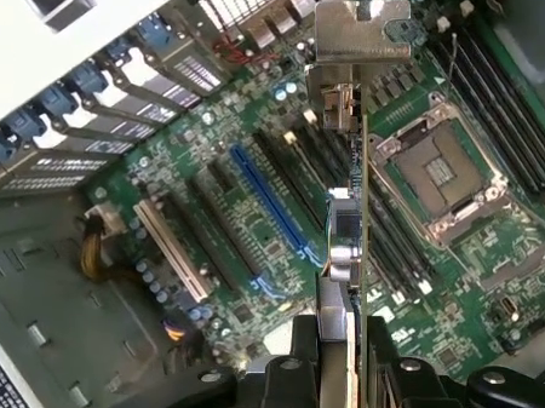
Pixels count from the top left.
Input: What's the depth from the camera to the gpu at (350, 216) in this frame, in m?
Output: About 0.144 m.
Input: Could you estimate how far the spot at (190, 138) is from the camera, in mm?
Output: About 361 mm.
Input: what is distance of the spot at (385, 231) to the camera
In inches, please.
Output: About 13.6 in.
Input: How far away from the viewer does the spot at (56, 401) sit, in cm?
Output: About 23.9 cm.
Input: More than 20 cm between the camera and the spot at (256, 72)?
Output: Yes.
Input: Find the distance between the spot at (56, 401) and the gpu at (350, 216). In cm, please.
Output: About 18.4 cm.
